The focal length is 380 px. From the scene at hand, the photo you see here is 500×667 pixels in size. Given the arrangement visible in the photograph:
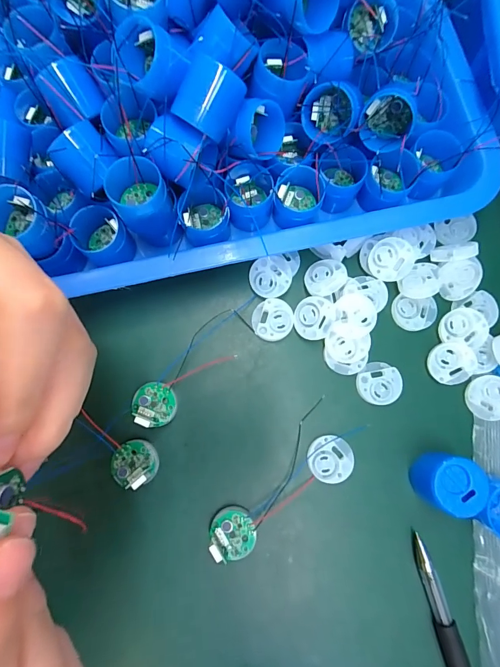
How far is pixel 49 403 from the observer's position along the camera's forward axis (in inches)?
4.42

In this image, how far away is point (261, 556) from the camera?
213 mm

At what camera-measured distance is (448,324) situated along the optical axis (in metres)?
0.233

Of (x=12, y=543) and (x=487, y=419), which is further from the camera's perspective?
(x=487, y=419)

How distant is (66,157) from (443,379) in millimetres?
251

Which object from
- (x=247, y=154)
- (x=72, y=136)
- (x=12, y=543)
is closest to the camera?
(x=12, y=543)

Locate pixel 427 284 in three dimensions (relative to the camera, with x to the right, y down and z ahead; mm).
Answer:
(107, -29, 228)

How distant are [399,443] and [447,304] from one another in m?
0.092

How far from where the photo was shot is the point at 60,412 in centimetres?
11.6

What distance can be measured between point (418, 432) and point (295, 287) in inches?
4.55

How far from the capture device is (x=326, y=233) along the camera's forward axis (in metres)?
0.218

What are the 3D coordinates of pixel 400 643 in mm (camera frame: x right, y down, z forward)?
(81, 167, 205)

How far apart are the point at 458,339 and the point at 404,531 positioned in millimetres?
116

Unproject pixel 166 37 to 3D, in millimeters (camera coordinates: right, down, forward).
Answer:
(-41, -145, 186)

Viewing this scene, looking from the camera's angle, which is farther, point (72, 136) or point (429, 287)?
point (429, 287)

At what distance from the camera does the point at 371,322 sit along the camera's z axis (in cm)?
22.4

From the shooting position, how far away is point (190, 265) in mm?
214

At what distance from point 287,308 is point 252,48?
0.143 m

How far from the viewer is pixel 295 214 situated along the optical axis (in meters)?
0.229

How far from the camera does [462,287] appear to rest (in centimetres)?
23.6

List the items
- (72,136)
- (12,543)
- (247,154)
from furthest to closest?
(247,154) → (72,136) → (12,543)

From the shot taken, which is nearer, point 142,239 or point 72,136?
point 72,136

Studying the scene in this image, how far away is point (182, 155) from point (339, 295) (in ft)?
0.388
